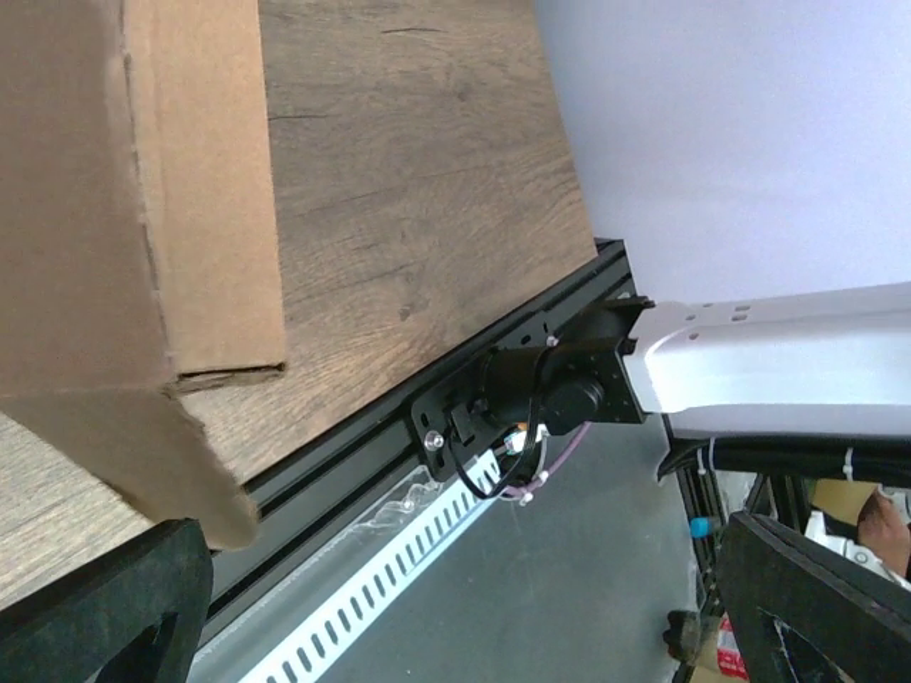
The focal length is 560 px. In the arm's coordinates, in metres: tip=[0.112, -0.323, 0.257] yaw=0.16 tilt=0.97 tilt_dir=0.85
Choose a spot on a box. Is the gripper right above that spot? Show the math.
Box: at (140, 285)
Going straight down, the gripper lands at: (74, 465)
Error right in the image ≈ -0.033 m (measured in the arm's xy plane; from this camera angle, the point appears right of the landing spot)
Error up in the image ≈ 0.051 m
Image right, in the arm's axes = (cos(yaw), sin(yaw)) = (cos(0.16), sin(0.16)) = (0.987, 0.159)
Image up, in the arm's axes = (-sin(yaw), cos(yaw)) = (-0.159, 0.987)
Move = error right × image right + error up × image up = -0.033 × (0.987, 0.159) + 0.051 × (-0.159, 0.987) = (-0.041, 0.045) m
New position = tip + move = (0.112, -0.323) + (-0.041, 0.045) = (0.071, -0.278) m
Distance to move = √((-0.041)² + 0.045²) = 0.061 m
Lined up (within 0.02 m)? 0.061 ≥ 0.02, so no
